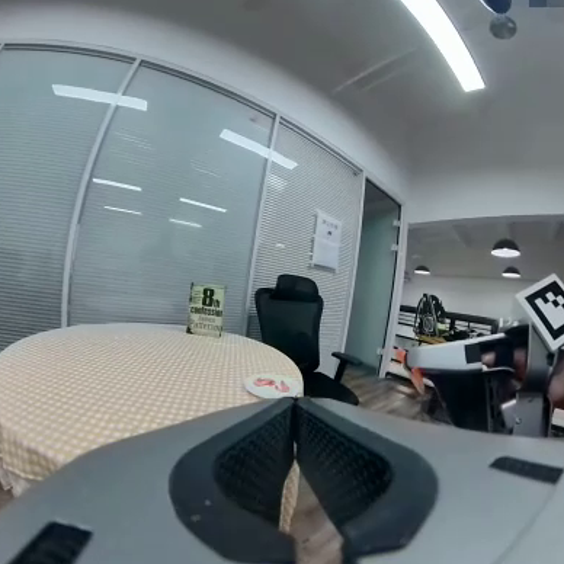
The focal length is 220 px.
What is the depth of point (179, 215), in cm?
118.3
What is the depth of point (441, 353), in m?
0.18
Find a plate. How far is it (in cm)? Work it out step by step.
Location: (262, 385)
Edge pixels: (244, 385), (300, 385)
Size in pixels = 300 − 244 = 56 px
True size ≈ 15.5 cm
Distance from the camera = focal length × true size ÷ size in pixels = 220 × 15.5 ÷ 56 = 60.9 cm
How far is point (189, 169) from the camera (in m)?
1.18
